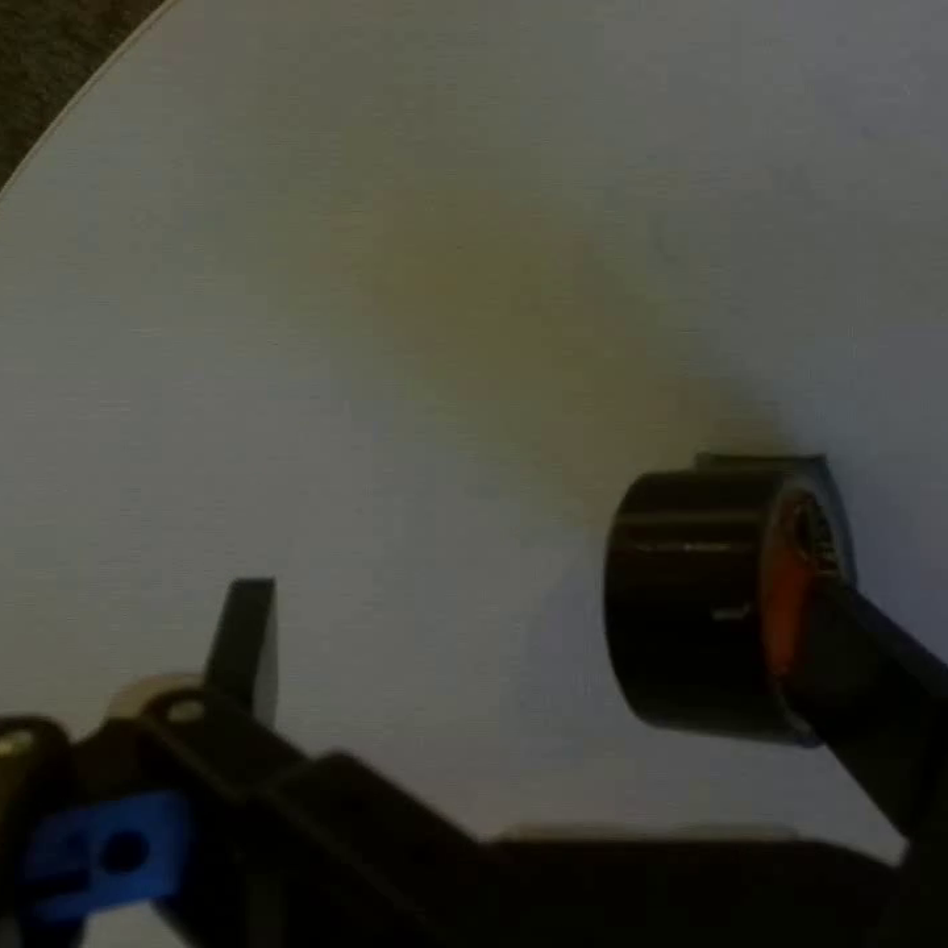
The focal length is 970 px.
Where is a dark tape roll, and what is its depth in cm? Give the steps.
Position in the image: (728, 531)
Endpoints: (714, 732), (739, 458)
Size in the image = sqrt((739 - 714)^2 + (732 - 458)^2) = 275 px
Actual size ≈ 4.6 cm
Depth = focal length * actual size / size in the image = 970 * 4.6 / 275 = 16.2 cm
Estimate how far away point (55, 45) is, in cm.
145.3
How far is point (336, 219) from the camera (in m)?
0.227
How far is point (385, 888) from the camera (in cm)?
8.0
